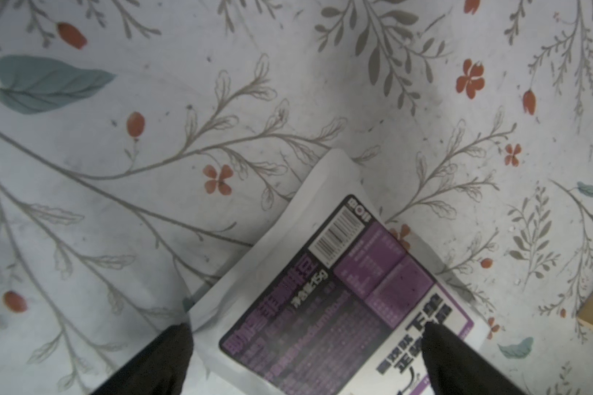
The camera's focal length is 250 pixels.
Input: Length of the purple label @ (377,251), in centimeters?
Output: 2.6
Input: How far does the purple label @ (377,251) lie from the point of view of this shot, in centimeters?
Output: 9.9
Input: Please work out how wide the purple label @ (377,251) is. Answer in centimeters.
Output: 1.8
